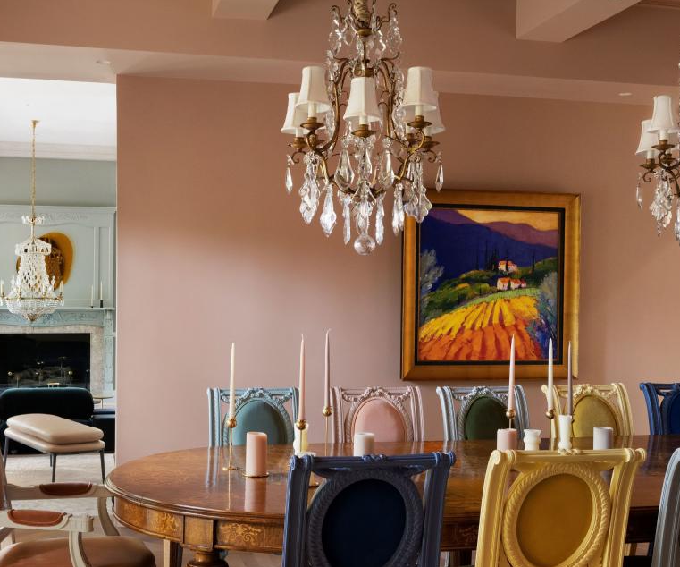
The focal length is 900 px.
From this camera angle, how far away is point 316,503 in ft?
7.76

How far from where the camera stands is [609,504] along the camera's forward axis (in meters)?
2.57

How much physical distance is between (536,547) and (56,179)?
30.7ft

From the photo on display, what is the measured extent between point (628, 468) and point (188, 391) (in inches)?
128

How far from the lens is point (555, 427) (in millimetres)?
3632

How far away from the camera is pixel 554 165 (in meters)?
5.92

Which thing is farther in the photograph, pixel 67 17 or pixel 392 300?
pixel 392 300

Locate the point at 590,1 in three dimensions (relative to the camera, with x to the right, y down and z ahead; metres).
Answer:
(1.29, -1.45, 4.70)

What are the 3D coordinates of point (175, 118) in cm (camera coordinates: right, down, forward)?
(-98, -98, 532)

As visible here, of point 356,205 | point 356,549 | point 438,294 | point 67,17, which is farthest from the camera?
point 438,294

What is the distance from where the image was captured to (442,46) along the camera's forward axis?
524 centimetres

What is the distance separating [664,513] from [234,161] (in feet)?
11.5

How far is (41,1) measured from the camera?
15.3 feet

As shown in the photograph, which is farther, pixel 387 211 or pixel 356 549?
pixel 387 211

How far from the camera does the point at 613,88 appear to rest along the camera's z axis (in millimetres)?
5653

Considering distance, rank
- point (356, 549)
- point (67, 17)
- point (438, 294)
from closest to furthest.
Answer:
1. point (356, 549)
2. point (67, 17)
3. point (438, 294)

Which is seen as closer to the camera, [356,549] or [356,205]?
[356,549]

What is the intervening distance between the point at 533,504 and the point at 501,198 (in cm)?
345

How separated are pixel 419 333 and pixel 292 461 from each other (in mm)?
3377

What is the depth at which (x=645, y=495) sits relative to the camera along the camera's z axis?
294 cm

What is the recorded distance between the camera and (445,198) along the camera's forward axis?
563 cm

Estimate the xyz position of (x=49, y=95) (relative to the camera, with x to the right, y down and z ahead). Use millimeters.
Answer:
(-2645, -1714, 8119)

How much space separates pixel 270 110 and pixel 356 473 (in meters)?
3.51
